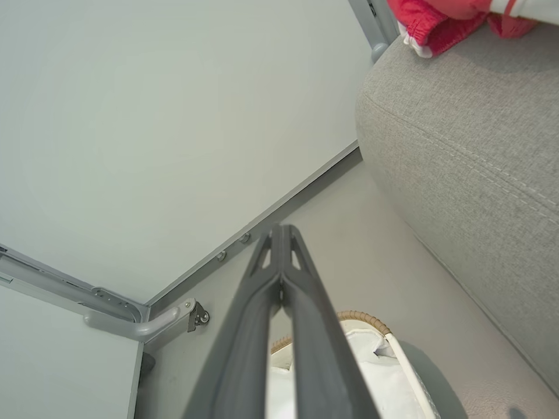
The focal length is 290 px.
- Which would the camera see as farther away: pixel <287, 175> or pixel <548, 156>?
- Pixel <287, 175>.
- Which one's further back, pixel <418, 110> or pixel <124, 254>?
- Pixel <124, 254>.
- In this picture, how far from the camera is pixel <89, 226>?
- 27 inches.
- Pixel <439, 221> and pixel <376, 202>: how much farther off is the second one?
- 16 inches.
